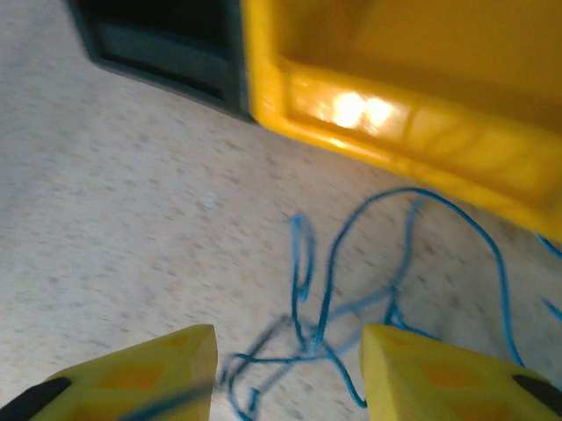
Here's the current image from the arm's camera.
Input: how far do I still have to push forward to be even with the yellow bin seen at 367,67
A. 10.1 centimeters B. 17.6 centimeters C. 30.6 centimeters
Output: A.
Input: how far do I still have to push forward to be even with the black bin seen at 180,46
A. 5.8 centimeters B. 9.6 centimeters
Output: B.
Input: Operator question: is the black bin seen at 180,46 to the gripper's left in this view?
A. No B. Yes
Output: B.
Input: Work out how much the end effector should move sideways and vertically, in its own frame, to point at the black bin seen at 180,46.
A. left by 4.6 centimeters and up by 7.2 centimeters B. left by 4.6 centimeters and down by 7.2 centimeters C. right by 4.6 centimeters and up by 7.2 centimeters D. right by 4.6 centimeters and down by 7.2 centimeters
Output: A.
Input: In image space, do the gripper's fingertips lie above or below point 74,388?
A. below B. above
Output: B.
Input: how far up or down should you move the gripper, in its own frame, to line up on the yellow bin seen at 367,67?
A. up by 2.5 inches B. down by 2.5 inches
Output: A.
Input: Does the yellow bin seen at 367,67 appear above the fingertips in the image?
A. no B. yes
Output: B.
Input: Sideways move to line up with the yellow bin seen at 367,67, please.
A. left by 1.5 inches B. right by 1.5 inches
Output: B.
